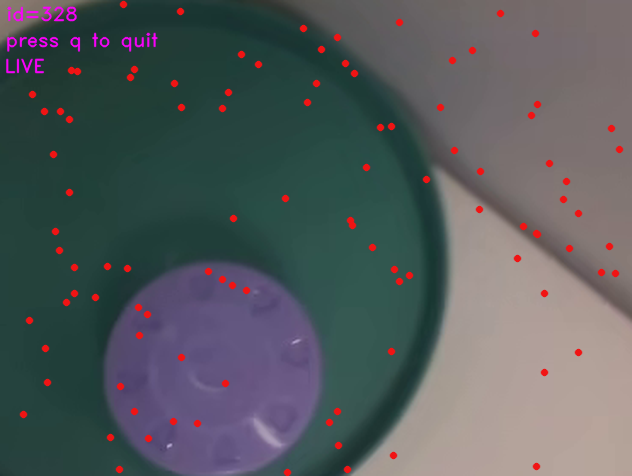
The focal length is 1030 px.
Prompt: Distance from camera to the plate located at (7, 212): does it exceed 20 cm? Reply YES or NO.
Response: YES

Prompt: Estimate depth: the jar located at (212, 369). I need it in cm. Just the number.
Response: 37.8

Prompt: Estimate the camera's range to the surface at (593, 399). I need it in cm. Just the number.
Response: 42.2

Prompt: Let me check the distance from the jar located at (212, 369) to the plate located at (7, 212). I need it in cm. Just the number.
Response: 11.0

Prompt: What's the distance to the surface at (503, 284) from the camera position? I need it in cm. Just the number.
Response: 43.2

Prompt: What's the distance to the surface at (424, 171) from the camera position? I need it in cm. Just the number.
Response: 43.0

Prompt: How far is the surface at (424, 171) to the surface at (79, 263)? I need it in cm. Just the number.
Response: 14.5

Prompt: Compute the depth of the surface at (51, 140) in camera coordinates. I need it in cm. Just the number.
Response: 42.2

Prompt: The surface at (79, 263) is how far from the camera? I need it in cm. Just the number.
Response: 41.0

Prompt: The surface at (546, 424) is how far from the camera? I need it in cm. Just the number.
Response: 41.7

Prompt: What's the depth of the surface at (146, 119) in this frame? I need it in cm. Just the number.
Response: 42.9

